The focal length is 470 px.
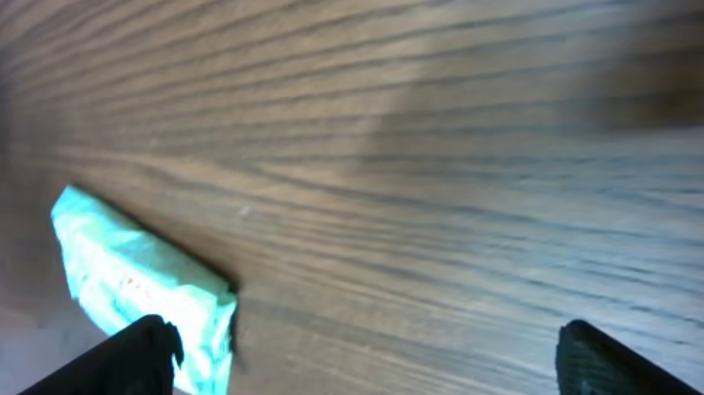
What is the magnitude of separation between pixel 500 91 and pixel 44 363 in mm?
502

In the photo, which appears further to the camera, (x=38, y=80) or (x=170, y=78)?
(x=38, y=80)

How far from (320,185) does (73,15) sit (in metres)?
0.137

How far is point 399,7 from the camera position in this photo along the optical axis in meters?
0.129

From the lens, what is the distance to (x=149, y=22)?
7.21 inches

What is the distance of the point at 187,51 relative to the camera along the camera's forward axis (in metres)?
0.180

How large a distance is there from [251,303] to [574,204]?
16.1cm

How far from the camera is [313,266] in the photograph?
199 millimetres

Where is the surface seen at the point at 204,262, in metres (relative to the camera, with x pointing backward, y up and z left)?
(-0.240, -0.032, 0.073)

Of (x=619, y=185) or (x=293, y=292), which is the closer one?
(x=619, y=185)

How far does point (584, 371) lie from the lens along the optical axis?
8.2 cm

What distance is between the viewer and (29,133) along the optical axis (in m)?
0.274

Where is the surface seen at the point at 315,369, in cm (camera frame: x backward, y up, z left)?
(-23.2, -8.3, 1.7)

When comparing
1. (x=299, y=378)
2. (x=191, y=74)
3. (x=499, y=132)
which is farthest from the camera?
(x=299, y=378)

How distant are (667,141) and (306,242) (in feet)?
0.430

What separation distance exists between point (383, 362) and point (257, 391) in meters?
0.102

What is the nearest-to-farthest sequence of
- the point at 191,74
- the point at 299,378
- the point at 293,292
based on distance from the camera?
1. the point at 191,74
2. the point at 293,292
3. the point at 299,378

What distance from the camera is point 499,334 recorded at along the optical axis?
165 mm

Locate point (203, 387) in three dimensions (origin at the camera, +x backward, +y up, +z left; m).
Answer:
(-0.261, -0.101, 0.079)

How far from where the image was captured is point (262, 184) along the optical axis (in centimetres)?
19.2

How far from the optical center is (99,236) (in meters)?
0.253

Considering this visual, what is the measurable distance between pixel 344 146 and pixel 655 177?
0.094m
